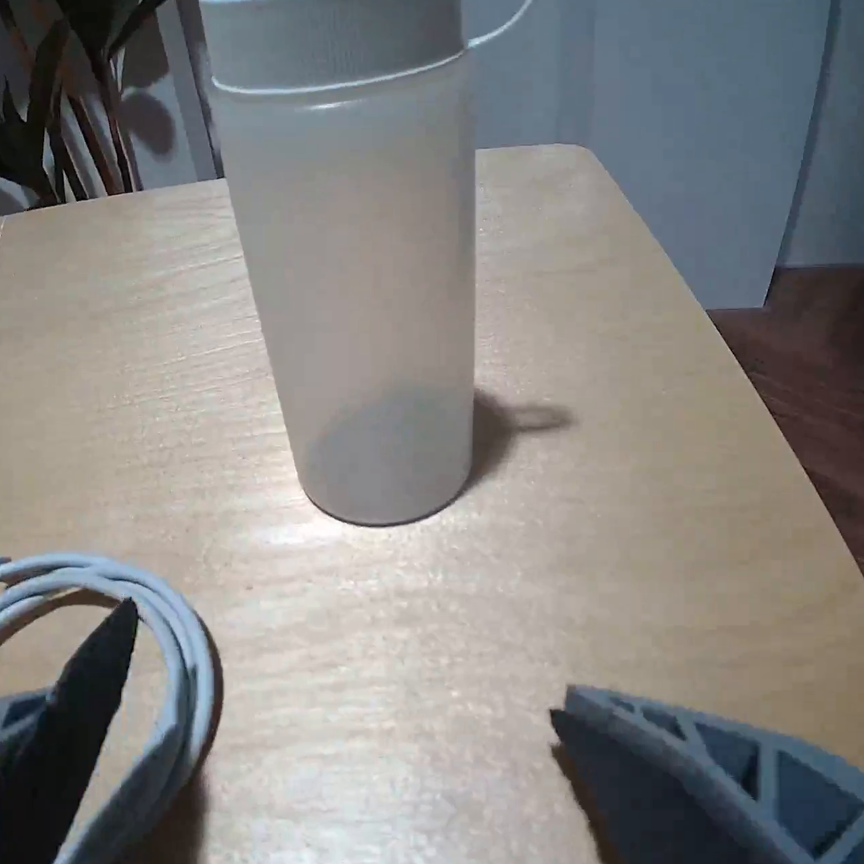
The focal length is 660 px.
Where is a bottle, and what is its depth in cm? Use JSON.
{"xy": [333, 32], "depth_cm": 9.5}
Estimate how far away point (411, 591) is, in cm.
16.5
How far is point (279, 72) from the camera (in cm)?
10.1
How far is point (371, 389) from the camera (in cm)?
14.6
